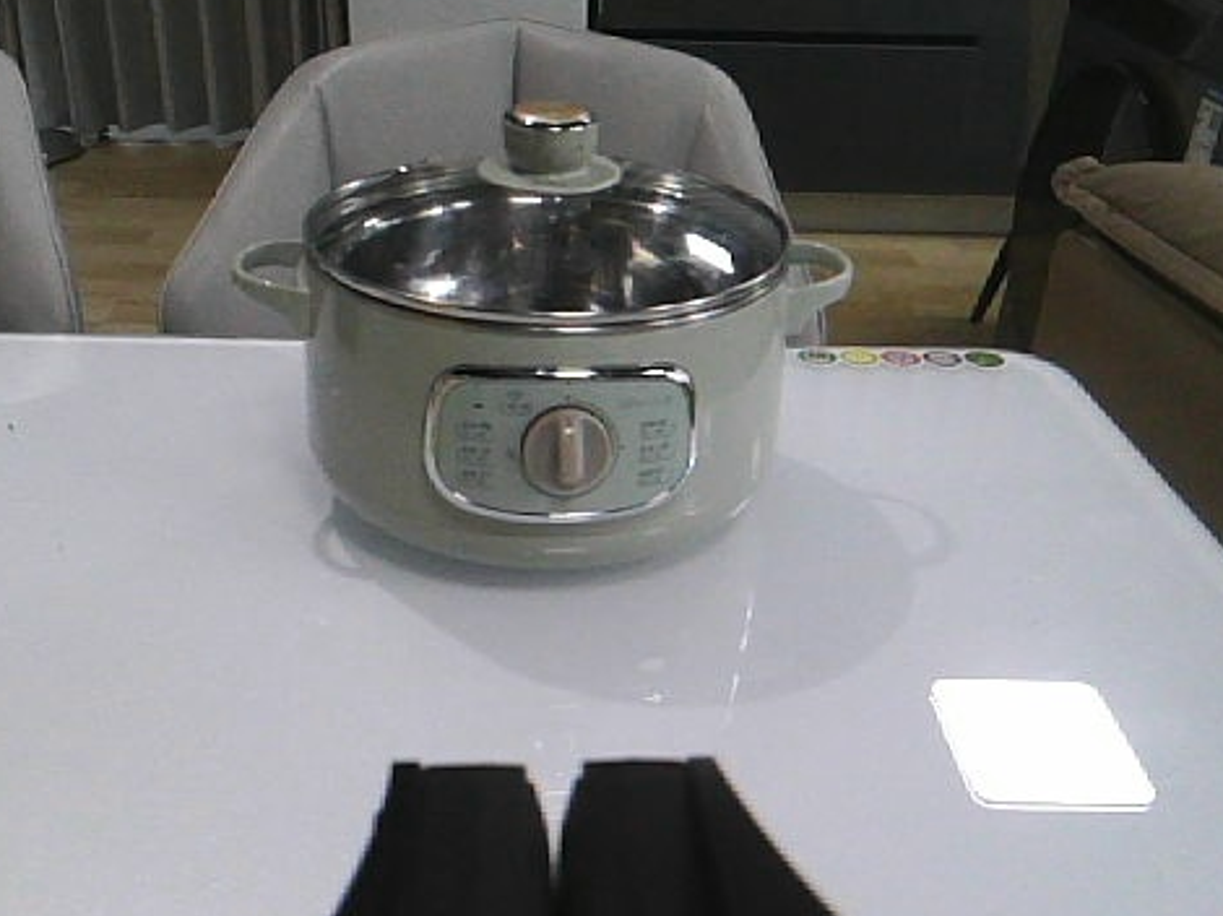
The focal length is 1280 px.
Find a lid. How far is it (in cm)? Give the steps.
Position in the image: (552, 235)
Edges: (308, 217), (779, 217)
Apparent size = 779 − 308 = 471 px
Physical size ≈ 23.4 cm
Depth = focal length × physical size / apparent size = 1280 × 23.4 / 471 = 63.6 cm
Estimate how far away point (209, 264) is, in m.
0.904
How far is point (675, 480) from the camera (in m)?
0.577
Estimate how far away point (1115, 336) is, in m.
1.489
